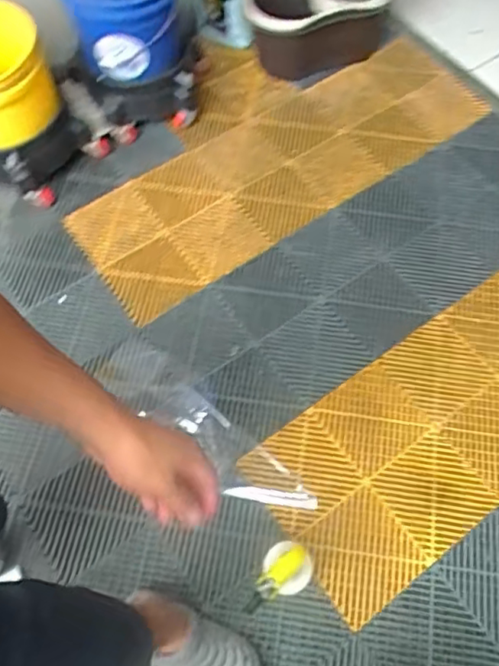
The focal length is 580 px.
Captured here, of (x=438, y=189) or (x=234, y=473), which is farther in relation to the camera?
(x=438, y=189)

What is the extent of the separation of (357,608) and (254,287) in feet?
2.422

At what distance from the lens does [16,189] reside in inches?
62.53

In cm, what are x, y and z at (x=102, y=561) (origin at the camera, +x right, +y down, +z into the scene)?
(-28.6, 44.6, 117.5)

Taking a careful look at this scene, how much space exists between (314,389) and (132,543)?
19.27 inches

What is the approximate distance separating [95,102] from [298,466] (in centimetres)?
118.2

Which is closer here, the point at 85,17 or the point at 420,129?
the point at 85,17

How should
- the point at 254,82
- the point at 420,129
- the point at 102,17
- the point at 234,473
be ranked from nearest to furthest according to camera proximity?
the point at 234,473
the point at 102,17
the point at 420,129
the point at 254,82

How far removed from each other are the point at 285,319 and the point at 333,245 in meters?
0.246

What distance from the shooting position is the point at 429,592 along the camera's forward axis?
110.5cm

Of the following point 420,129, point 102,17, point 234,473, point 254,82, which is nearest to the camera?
point 234,473

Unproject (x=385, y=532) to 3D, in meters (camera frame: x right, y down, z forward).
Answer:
(0.272, 0.397, 1.162)

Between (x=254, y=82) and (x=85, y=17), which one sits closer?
(x=85, y=17)

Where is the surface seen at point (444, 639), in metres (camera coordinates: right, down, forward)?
(0.359, 0.563, 1.072)

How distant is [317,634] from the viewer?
42.85 inches

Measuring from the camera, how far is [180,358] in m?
1.366

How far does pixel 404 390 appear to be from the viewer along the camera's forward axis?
1286 mm

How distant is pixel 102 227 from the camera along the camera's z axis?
1585mm

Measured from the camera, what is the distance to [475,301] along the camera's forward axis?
1.353 meters

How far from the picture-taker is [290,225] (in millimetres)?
1515

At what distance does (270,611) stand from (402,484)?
0.359m

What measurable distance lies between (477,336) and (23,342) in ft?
3.695

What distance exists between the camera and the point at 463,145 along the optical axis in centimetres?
149.4
